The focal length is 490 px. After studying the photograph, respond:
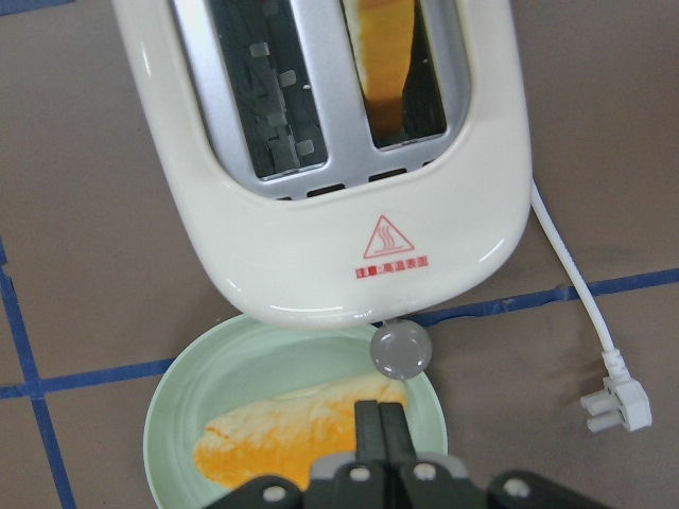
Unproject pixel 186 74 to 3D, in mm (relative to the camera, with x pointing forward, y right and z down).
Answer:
(160, -50, -59)

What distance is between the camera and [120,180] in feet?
1.034

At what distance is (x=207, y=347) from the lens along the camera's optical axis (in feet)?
1.031

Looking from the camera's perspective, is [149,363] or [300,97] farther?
[149,363]

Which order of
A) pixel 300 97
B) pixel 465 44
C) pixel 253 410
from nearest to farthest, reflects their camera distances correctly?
1. pixel 465 44
2. pixel 300 97
3. pixel 253 410

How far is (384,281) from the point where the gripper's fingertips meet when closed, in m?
0.050

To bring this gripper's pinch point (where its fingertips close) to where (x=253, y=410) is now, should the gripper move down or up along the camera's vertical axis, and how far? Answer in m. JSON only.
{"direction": "down", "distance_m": 0.040}

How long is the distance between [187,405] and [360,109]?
247mm

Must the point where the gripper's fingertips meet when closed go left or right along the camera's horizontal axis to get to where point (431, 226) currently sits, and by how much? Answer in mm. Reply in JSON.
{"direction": "right", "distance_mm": 18}

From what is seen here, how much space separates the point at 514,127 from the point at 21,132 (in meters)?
0.298

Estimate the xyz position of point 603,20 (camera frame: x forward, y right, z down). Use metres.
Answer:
(0.308, 0.165, -0.148)

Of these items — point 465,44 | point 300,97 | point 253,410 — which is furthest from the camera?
point 253,410

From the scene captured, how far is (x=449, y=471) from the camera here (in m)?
0.119

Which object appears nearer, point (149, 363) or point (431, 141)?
point (431, 141)

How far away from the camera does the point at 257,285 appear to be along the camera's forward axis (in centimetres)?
17.1

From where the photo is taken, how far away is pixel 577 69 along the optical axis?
1.025 ft

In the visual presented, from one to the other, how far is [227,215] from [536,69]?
0.794 feet

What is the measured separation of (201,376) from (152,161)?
0.471 feet

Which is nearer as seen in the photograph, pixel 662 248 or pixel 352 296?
pixel 352 296

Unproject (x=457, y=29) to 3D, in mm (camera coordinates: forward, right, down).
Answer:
(160, 38, -74)

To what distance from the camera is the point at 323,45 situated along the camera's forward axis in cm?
16.1

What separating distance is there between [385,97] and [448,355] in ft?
0.725

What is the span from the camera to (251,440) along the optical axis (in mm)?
299

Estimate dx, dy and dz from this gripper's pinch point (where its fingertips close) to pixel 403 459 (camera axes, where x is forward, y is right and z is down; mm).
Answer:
(-38, 3, -7)

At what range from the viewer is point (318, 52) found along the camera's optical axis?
16.2 cm

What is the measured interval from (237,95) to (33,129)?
0.694ft

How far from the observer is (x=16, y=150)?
0.310 m
